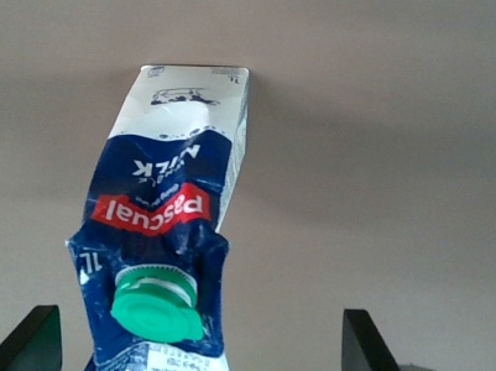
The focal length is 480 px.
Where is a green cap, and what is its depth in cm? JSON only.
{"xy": [153, 306], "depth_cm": 16.9}
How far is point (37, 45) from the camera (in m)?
0.327
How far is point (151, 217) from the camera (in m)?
0.200
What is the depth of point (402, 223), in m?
0.390
